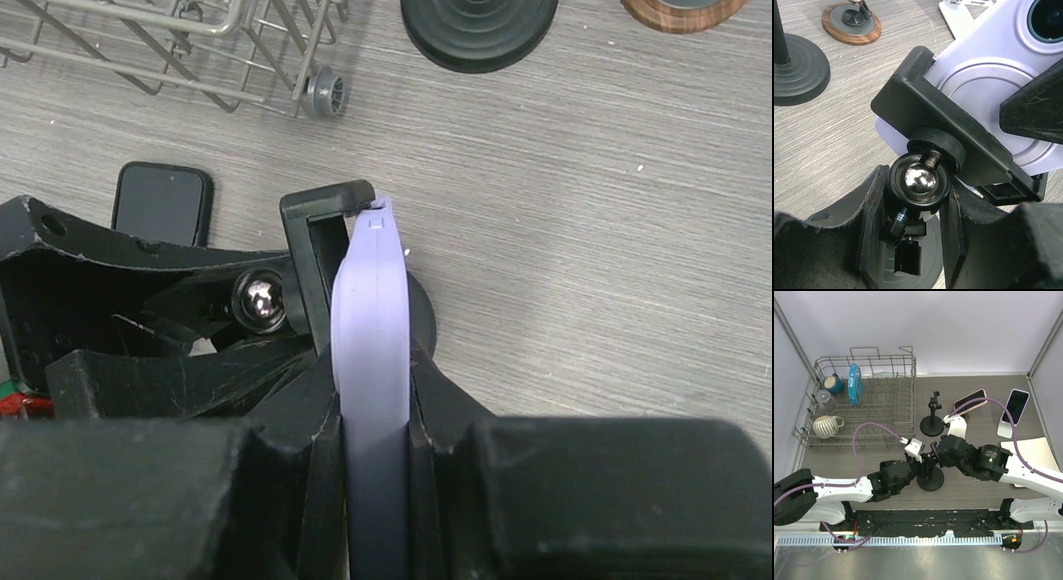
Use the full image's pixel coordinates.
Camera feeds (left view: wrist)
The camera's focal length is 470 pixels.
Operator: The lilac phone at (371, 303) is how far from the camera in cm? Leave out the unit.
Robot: 8.3
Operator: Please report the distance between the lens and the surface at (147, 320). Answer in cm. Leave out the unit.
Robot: 18.1
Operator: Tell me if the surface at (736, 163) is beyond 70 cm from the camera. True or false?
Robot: false
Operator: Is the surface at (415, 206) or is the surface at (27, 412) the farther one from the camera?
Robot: surface at (415, 206)
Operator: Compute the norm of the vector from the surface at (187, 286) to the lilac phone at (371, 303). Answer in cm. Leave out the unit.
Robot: 11.9
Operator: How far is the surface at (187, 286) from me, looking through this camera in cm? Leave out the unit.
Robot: 17.6
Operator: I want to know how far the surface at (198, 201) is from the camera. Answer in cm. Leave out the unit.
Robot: 35.7
